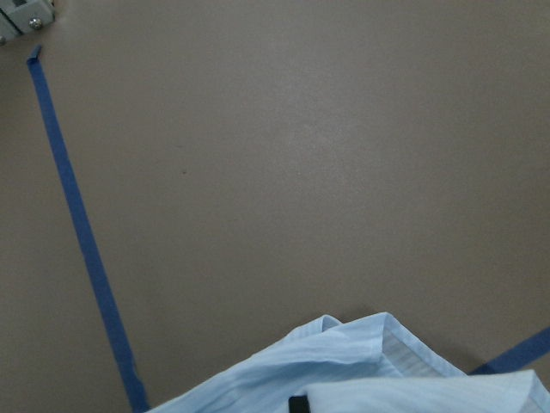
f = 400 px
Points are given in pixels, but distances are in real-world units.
point (152, 296) distance from point (7, 318):
92 mm
sensor-to-point (7, 318) distance:
240 mm
point (227, 157) distance to camera:
267 mm
Euclidean point (231, 248)–point (218, 188):
42 mm
line length point (26, 252) to point (227, 157):
144 mm
